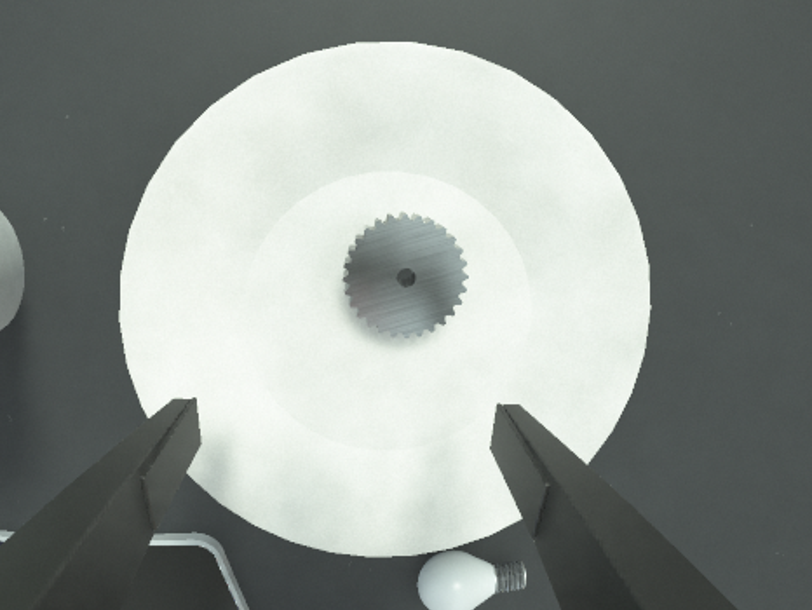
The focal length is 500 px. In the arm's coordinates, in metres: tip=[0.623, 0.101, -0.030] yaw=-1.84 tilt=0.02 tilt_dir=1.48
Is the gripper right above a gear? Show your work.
Gear: at (415, 293)
Where the gripper would land: (350, 348)
Offset right in the picture ≈ 0.021 m
Offset up in the picture ≈ 0.022 m
Picture right, in the arm's axes = (cos(yaw), sin(yaw)) = (cos(-1.84), sin(-1.84)) = (-0.266, -0.964)
Picture up, in the arm's axes = (-sin(yaw), cos(yaw)) = (0.964, -0.266)
Move = offset right × picture right + offset up × picture up = 0.021 × (-0.266, -0.964) + 0.022 × (0.964, -0.266) = (0.016, -0.026) m
Goal = tip + move = (0.623, 0.101) + (0.016, -0.026) = (0.639, 0.075) m
Length of the move = √(0.016² + (-0.026)²) = 0.031 m
Lined up (within 0.02 m)? 0.031 ≥ 0.02, so no
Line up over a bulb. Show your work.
Bulb: at (466, 581)
Where the gripper would land: (350, 348)
Offset right in the picture ≈ 0.050 m
Offset up in the picture ≈ -0.093 m
Picture right, in the arm's axes = (cos(yaw), sin(yaw)) = (cos(-1.84), sin(-1.84)) = (-0.266, -0.964)
Picture up, in the arm's axes = (-sin(yaw), cos(yaw)) = (0.964, -0.266)
Move = offset right × picture right + offset up × picture up = 0.050 × (-0.266, -0.964) + (-0.093) × (0.964, -0.266) = (-0.103, -0.023) m
Goal = tip + move = (0.623, 0.101) + (-0.103, -0.023) = (0.520, 0.078) m
Length of the move = √((-0.103)² + (-0.023)²) = 0.106 m
Already lined up (within 0.02 m)? 0.106 ≥ 0.02, so no
